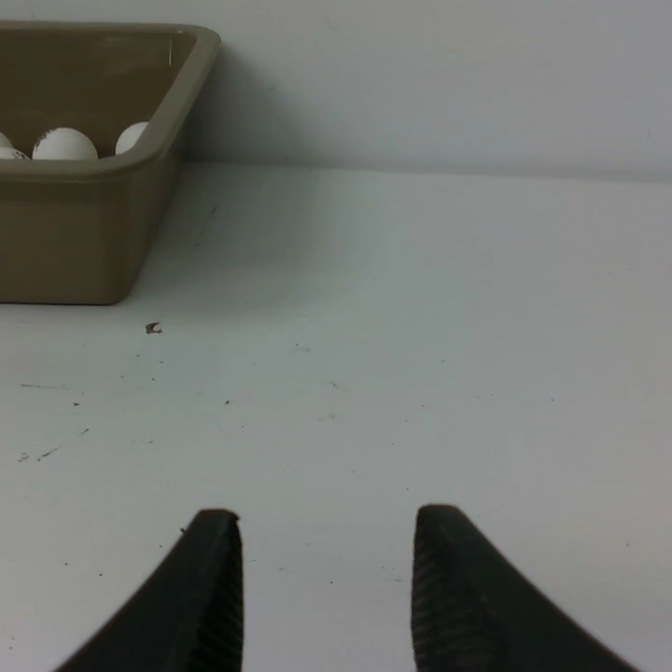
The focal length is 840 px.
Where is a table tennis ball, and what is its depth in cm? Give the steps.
Position in the image: (65, 146)
Endpoints: (36, 144), (92, 144)
Apparent span = 92 − 36 = 56 px
True span ≈ 3.4 cm
Depth = focal length × true span ÷ apparent span = 840 × 3.4 ÷ 56 = 51.0 cm
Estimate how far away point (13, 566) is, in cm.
30.7
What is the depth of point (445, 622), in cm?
9.7
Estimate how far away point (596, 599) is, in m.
0.29
